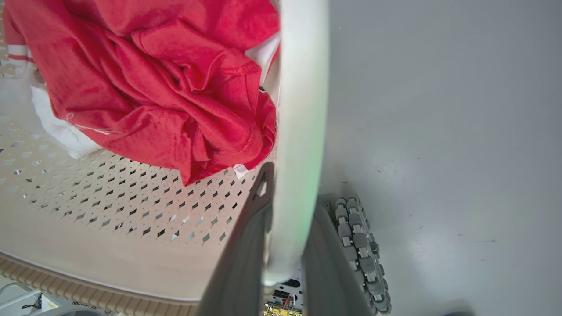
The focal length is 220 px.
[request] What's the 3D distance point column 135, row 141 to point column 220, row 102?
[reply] approx. 7.6 cm
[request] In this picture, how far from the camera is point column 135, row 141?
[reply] approx. 17.4 cm
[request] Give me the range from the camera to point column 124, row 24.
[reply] approx. 14.8 cm
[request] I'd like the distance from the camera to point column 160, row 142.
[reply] approx. 17.7 cm
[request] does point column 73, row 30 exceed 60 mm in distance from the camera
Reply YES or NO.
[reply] YES
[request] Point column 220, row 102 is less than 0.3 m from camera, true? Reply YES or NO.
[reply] YES
